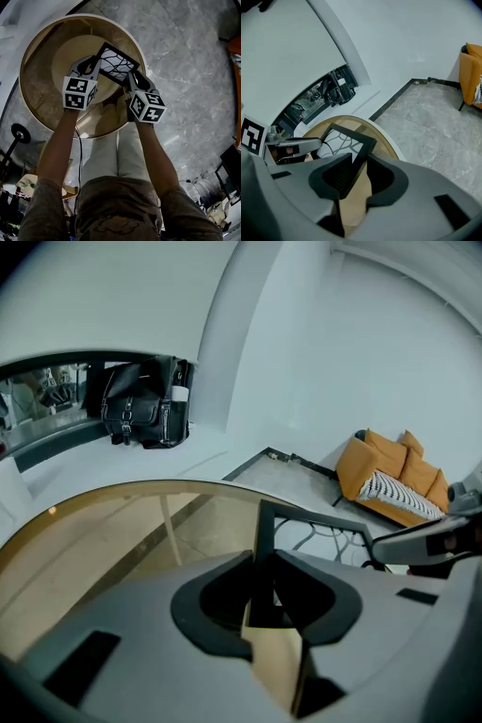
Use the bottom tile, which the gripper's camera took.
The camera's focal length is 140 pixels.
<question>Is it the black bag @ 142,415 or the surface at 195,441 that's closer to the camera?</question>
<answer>the black bag @ 142,415</answer>
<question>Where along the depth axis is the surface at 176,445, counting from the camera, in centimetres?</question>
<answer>46.5 cm</answer>
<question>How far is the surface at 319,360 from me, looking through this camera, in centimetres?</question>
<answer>97.6 cm</answer>
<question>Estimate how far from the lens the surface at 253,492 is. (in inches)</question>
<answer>9.4 in</answer>
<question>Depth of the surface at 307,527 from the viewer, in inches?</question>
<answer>5.0 in</answer>
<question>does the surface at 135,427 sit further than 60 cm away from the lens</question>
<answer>no</answer>
